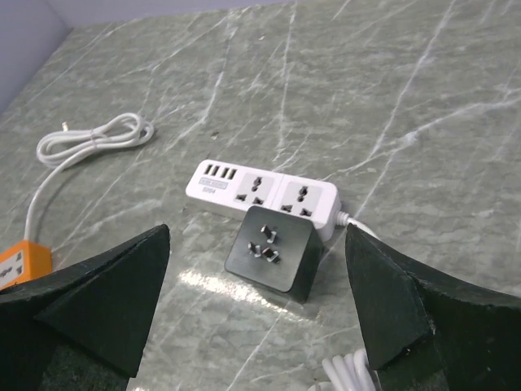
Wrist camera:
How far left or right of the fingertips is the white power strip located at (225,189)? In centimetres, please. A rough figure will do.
left 4

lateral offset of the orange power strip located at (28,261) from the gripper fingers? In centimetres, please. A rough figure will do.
left 27

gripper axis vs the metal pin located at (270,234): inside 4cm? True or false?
false

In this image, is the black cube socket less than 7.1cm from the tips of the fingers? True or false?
false

